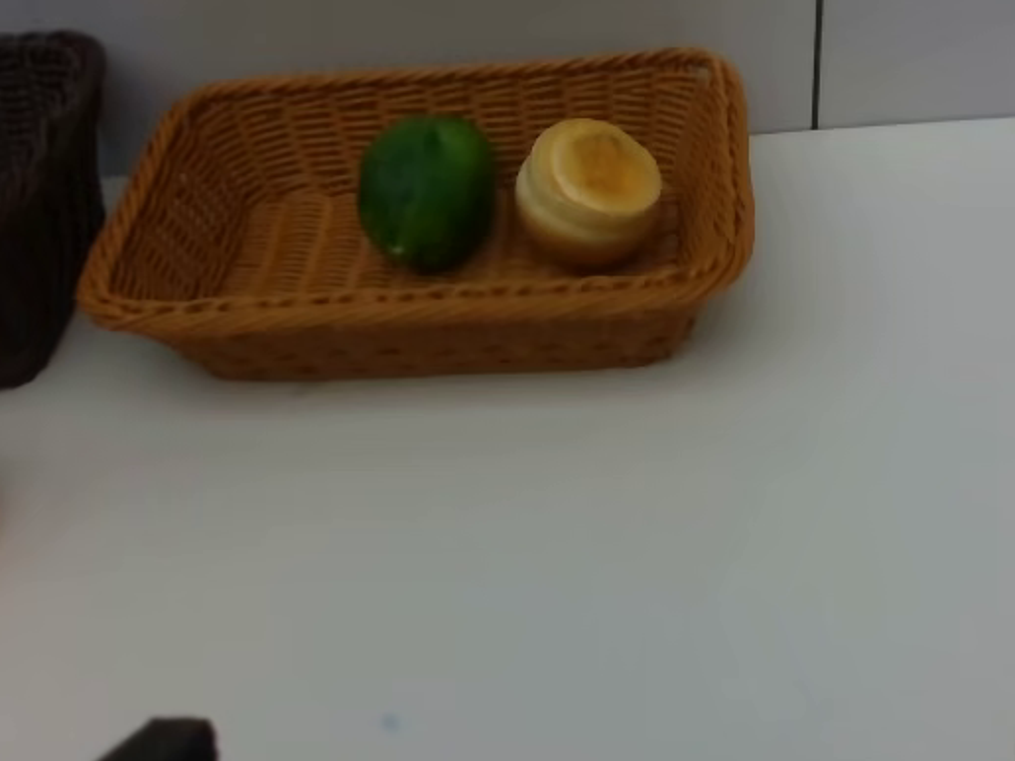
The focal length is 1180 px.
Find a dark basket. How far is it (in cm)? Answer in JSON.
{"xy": [26, 206], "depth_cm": 53.3}
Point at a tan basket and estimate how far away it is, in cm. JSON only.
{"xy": [233, 255], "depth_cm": 62.2}
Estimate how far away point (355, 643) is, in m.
0.460
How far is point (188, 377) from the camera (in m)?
0.581
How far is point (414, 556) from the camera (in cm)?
48.7
